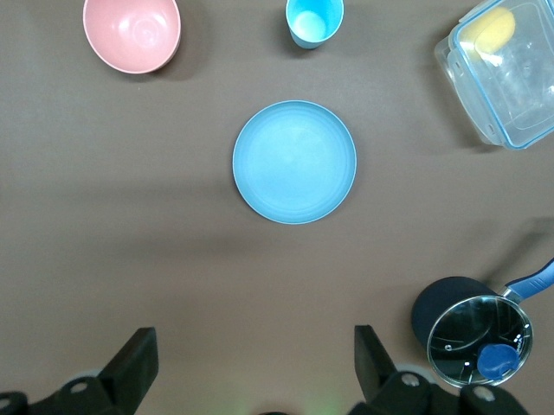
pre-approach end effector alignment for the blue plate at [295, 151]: 2 inches right, then 4 inches up
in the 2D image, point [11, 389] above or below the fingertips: below
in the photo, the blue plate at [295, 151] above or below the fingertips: above
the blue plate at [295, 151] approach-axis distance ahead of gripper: 16 inches
